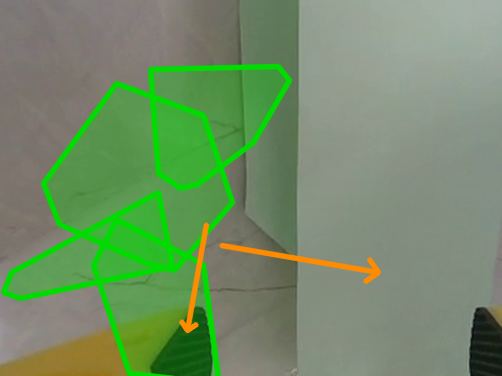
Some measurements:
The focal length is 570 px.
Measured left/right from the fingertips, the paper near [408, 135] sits 0.021 meters to the right.
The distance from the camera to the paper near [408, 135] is 0.165 meters.
